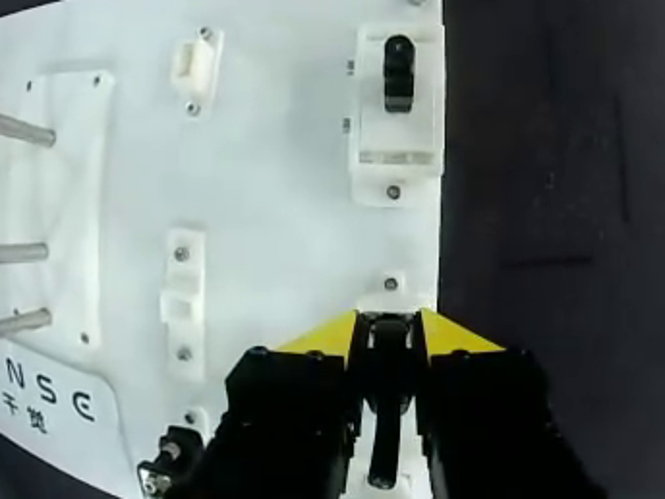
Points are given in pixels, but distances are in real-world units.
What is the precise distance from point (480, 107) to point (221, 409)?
0.159 m

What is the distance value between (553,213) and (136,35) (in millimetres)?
192

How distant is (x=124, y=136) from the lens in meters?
0.152

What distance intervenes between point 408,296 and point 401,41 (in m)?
0.087

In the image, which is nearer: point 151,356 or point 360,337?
point 360,337

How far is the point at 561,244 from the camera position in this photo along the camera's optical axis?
14.3cm

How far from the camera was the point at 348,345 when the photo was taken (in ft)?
0.318

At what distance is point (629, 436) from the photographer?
0.146 m

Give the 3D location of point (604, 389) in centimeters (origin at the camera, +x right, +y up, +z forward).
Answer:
(11.4, -6.9, 14.6)

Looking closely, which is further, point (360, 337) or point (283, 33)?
point (283, 33)

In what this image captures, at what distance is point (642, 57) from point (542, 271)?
0.112m

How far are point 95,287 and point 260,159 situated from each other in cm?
9.3

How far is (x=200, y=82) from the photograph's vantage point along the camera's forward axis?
13.8cm

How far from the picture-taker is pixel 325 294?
14.7 cm

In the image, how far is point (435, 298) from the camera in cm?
14.2

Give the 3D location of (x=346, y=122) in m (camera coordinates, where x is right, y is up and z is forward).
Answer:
(0.005, 0.044, 0.139)

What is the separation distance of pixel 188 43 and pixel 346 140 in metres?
0.071

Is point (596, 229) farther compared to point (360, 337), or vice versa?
point (596, 229)

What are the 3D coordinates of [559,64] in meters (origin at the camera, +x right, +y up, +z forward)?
(0.092, 0.074, 0.136)

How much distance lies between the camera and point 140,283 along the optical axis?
155mm

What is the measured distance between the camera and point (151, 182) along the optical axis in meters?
0.151
